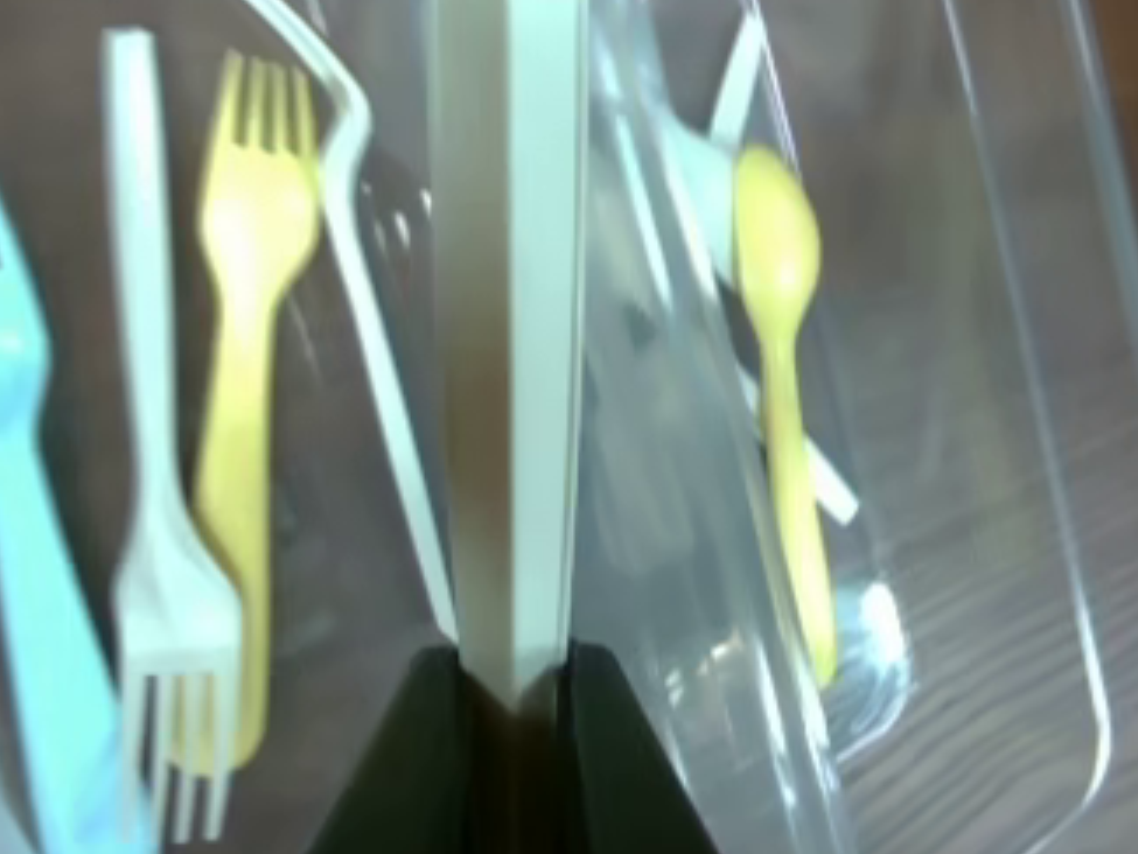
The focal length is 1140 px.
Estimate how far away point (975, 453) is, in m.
0.386
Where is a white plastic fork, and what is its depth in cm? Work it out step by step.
Position in the image: (176, 596)
Edges: (137, 34), (192, 820)
Size in the image = sqrt((192 - 137)^2 + (820 - 34)^2) = 788 px
Real size ≈ 17.6 cm
Depth = focal length * real size / size in the image = 1140 * 17.6 / 788 = 25.5 cm
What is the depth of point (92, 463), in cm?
24.8
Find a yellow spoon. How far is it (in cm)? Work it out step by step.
Position in the image: (775, 225)
Edges: (769, 153), (813, 673)
Size in the image = sqrt((813 - 769)^2 + (673 - 153)^2) = 522 px
Real size ≈ 15.4 cm
Depth = focal length * real size / size in the image = 1140 * 15.4 / 522 = 33.6 cm
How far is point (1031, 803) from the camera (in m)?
0.391
